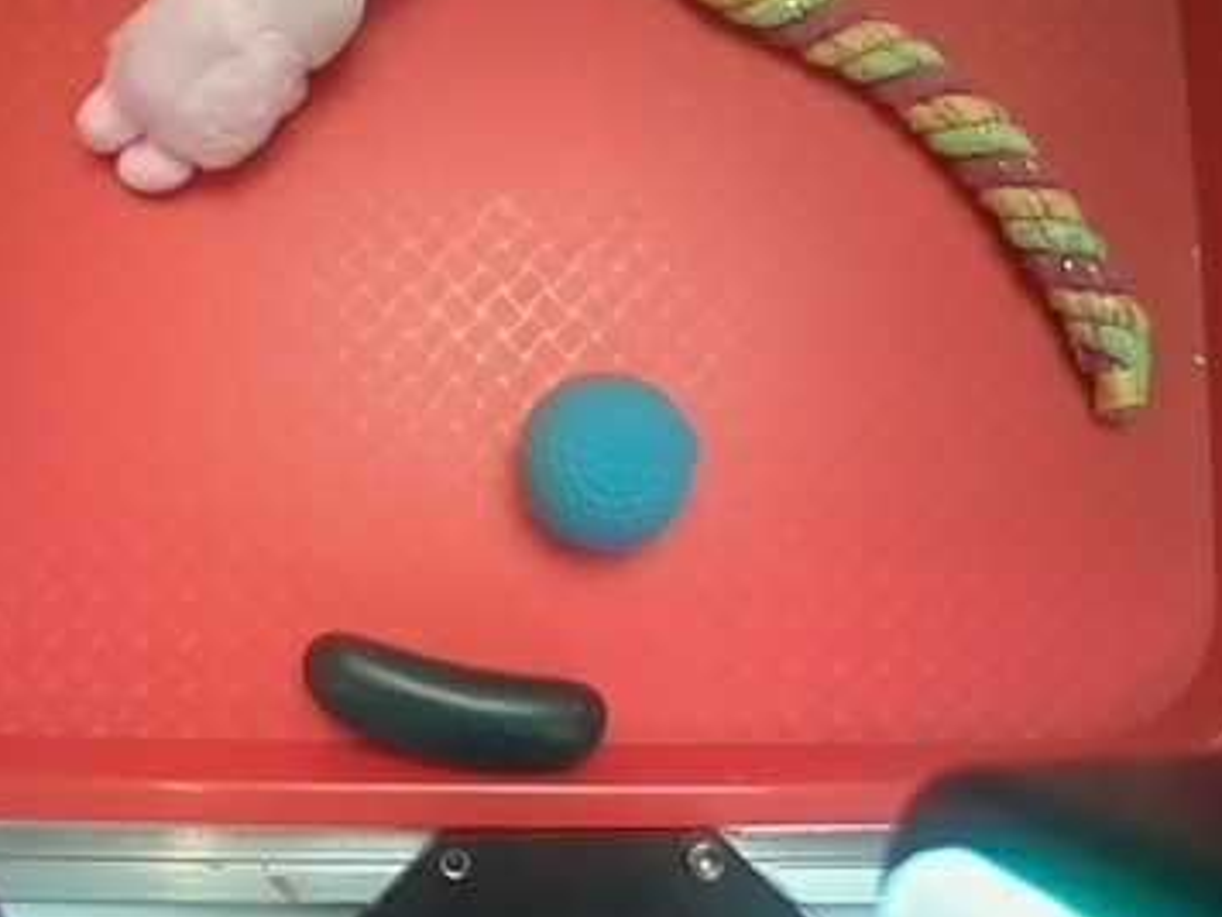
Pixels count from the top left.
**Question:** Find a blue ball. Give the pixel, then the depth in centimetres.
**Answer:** (x=609, y=461), 25 centimetres

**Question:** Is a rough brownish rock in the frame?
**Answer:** no

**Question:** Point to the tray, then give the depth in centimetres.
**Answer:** (x=293, y=382), 28 centimetres

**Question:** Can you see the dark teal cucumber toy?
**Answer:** yes

